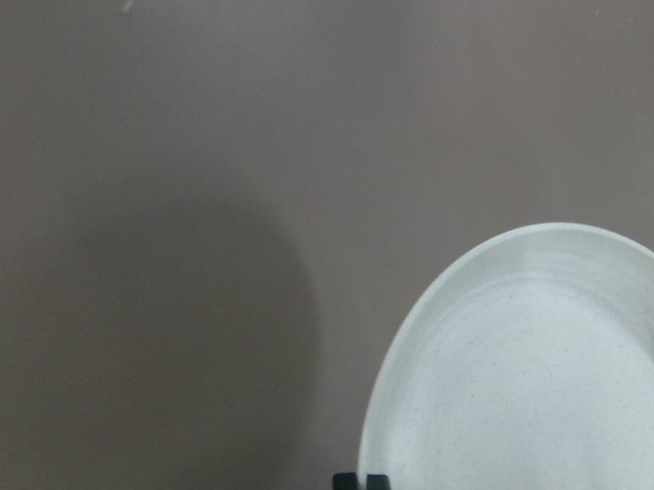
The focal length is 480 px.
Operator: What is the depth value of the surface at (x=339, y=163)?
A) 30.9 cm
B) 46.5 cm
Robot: A
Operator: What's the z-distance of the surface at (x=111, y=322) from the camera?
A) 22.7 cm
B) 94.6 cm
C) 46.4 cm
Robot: A
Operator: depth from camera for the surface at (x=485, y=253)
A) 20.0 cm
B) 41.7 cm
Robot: A
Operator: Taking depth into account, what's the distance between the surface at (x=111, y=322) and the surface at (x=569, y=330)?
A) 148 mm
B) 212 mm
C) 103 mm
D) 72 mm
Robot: B
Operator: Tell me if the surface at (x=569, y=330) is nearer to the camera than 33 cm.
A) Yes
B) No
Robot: A
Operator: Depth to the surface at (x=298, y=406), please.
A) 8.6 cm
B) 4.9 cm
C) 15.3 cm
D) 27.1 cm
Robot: D
